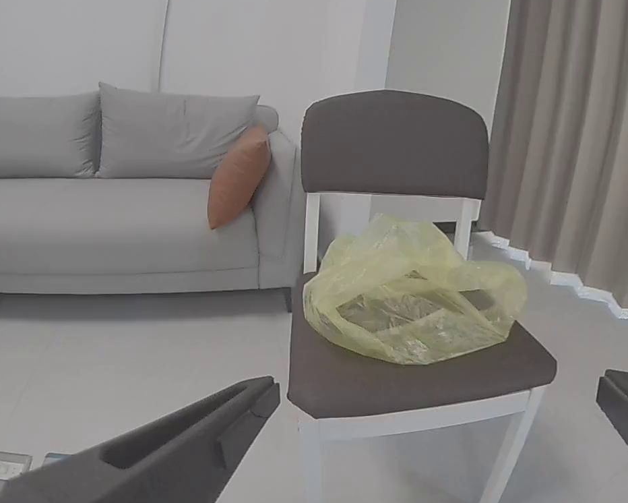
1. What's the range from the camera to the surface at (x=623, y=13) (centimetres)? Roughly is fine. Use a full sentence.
The depth of the surface at (x=623, y=13) is 100 cm.
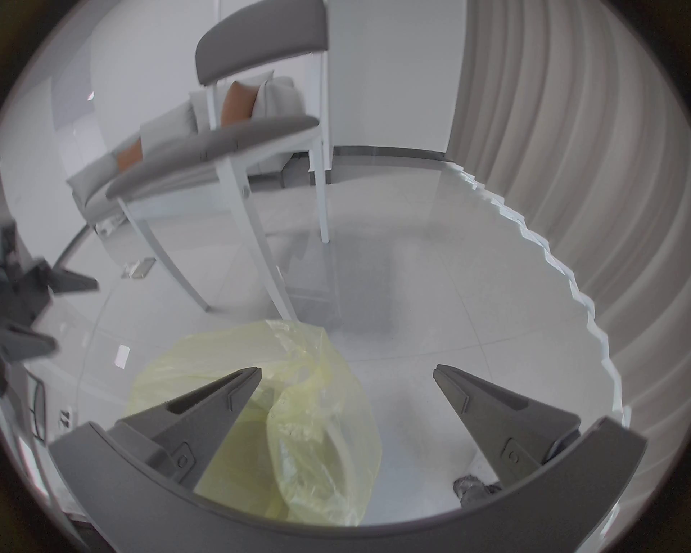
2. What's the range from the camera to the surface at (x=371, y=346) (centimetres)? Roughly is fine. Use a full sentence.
The depth of the surface at (x=371, y=346) is 45 cm.
